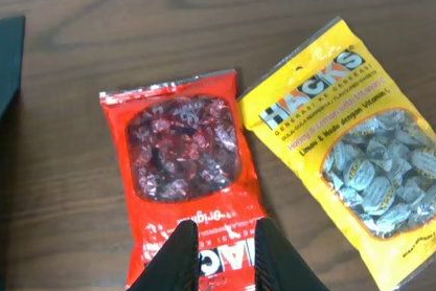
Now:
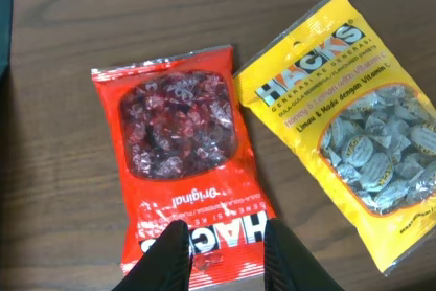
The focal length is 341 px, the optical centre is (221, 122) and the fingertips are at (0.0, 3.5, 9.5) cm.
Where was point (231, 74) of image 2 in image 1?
[235, 98]
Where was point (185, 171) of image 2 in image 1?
[191, 193]
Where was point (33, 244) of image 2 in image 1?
[39, 265]
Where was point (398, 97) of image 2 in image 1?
[399, 122]
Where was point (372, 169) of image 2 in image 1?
[374, 192]
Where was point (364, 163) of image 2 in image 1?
[366, 187]
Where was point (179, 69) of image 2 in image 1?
[185, 93]
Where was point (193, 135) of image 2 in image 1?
[199, 158]
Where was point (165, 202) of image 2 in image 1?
[171, 224]
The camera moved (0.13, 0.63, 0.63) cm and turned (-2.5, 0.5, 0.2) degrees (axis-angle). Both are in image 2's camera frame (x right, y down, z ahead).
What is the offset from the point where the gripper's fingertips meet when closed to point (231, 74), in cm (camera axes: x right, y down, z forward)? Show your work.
In image 1: (235, 98)
Lens distortion: small
Corrected for the turn = (235, 98) rotated by (2.5, -0.5, -0.2) degrees = (232, 83)
Parallax in y = 83 − 74 = 9 px, too small to triangulate
Depth ≈ 25.8 cm
Right of the camera = (x − centre x) × depth ÷ focal length = (231 − 221) × 25.8 ÷ 341 = 0.8 cm
Down from the camera = (y − centre y) × depth ÷ focal length = (74 − 122) × 25.8 ÷ 341 = -3.6 cm
Offset = (right, down, depth) − fingertips = (0.8, -3.6, 25.8) − (0.0, 3.5, 9.5) = (0.8, -7.1, 16.3) cm
Would the fingertips close on that exact spot? no
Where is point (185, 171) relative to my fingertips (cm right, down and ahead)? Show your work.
In image 1: (191, 193)
Lens distortion: small
Corrected for the turn = (191, 193) rotated by (2.5, -0.5, -0.2) degrees = (188, 178)
Parallax in y = 178 − 171 = 7 px, too small to triangulate
Depth ≈ 23.3 cm
Right of the camera = (x − centre x) × depth ÷ focal length = (185 − 221) × 23.3 ÷ 341 = -2.5 cm
Down from the camera = (y − centre y) × depth ÷ focal length = (171 − 122) × 23.3 ÷ 341 = 3.3 cm
Offset = (right, down, depth) − fingertips = (-2.5, 3.3, 23.3) − (0.0, 3.5, 9.5) = (-2.5, -0.2, 13.8) cm
Would the fingertips close on that exact spot? no
